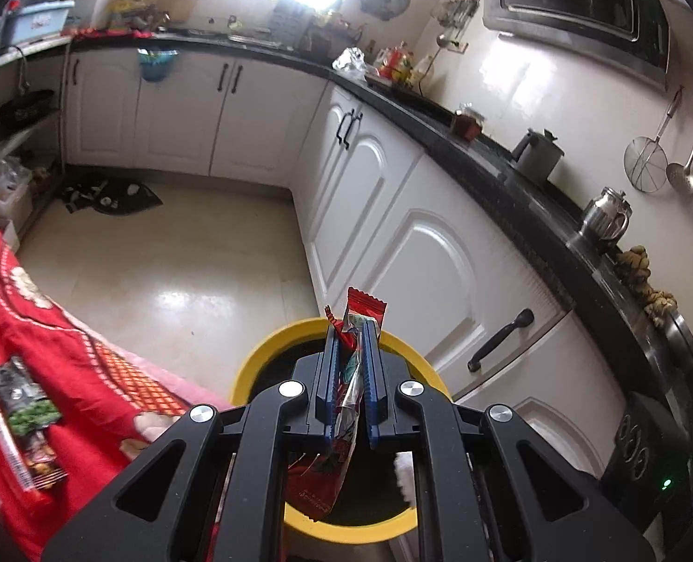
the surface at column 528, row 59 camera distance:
69.9 cm.
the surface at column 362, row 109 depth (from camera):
74.4 cm.
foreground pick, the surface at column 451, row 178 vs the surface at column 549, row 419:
The surface at column 549, row 419.
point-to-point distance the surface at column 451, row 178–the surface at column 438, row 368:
31.2 cm.
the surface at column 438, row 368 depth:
43.3 cm.
